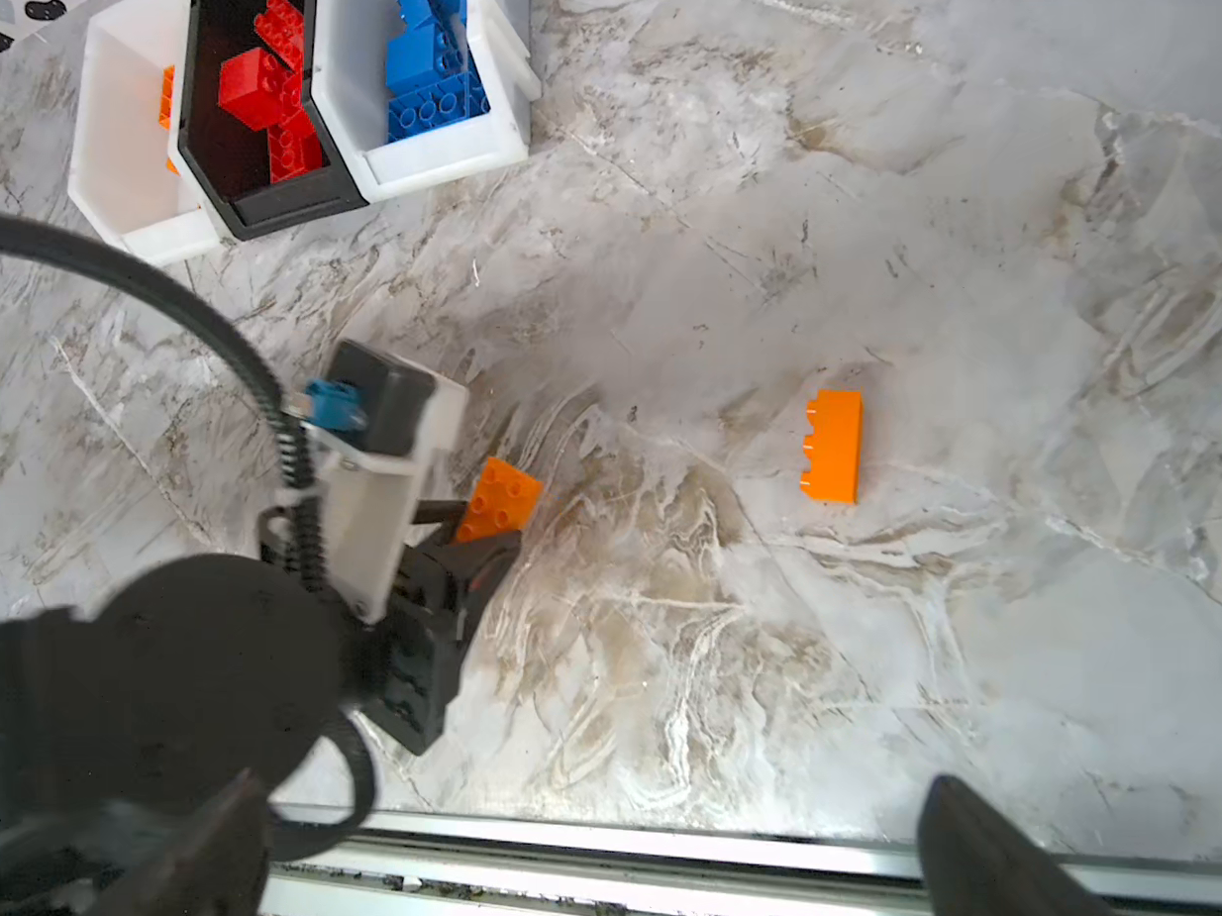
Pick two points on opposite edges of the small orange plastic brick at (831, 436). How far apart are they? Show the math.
True size ≈ 4.8 cm
Edges: (827, 501), (835, 390)
Size in the image = √((835 - 827)² + (501 - 390)²) = 111 px
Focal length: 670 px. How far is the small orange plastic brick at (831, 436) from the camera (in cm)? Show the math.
Distance = focal length · true size / size in the image = 670 · 4.8 / 111 = 29.0 cm
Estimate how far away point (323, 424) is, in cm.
23.3
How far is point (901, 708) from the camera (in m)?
0.30
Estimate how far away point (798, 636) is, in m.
0.32
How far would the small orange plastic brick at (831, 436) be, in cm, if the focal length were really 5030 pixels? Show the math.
Distance = focal length · true size / size in the image = 5030 · 4.8 / 111 = 217.5 cm
